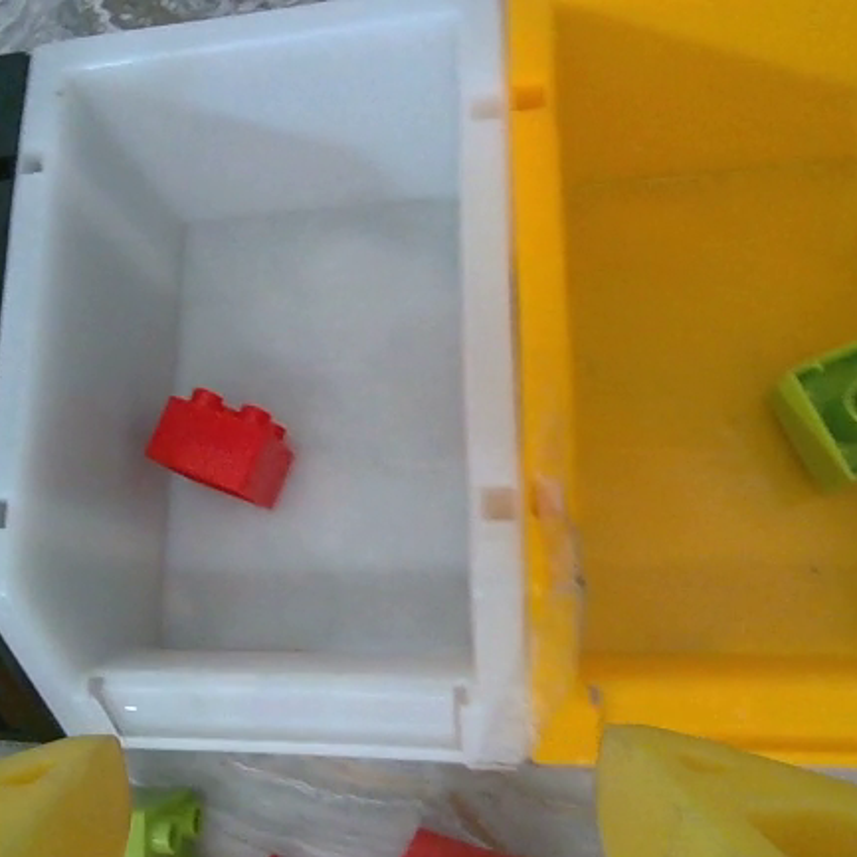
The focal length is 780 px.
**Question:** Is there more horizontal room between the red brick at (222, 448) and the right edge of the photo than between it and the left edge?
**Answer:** yes

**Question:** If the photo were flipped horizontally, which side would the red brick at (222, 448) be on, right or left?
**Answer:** right

